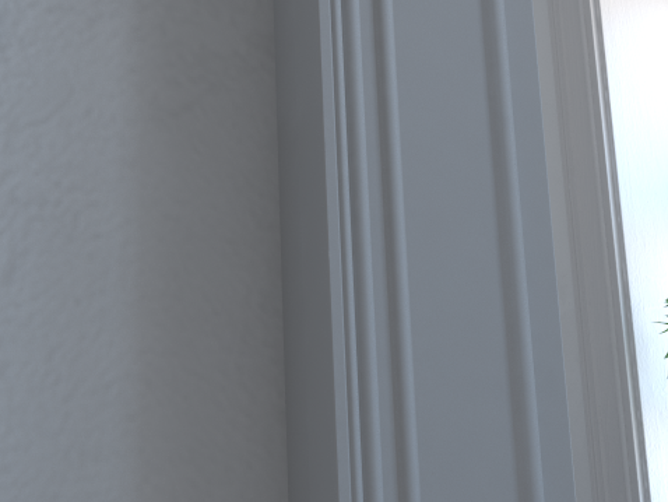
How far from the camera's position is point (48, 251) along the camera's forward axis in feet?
1.57

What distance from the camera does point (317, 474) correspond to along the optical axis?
1.52 feet

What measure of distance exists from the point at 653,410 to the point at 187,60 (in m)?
2.67

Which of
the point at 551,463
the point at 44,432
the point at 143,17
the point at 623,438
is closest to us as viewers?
the point at 44,432

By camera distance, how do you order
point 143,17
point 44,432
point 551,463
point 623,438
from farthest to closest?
point 623,438 > point 143,17 > point 551,463 > point 44,432

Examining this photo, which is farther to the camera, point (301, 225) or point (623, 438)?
point (623, 438)

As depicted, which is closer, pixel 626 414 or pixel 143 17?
pixel 143 17

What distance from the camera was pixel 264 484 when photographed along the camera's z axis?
0.49 m

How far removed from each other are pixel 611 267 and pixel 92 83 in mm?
2742

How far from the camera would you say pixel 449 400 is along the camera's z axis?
0.48 m

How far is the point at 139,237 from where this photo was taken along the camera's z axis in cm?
50

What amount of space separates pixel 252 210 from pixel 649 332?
2691 mm

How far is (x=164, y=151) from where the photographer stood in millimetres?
512

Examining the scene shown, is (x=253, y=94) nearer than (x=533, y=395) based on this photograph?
No

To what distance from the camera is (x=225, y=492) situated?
481mm

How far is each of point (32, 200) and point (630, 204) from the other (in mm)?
2819

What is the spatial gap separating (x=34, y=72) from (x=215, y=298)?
118 mm

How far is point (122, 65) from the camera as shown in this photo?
51 cm

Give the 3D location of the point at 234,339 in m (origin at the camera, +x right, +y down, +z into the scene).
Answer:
(-0.04, 0.04, 0.50)

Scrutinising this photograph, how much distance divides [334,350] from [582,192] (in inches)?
114

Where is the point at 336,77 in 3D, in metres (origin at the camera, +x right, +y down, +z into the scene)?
(0.00, -0.07, 0.49)

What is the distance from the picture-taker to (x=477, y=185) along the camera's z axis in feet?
1.67

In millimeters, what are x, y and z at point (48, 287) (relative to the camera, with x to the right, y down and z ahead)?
(-111, 14, 476)
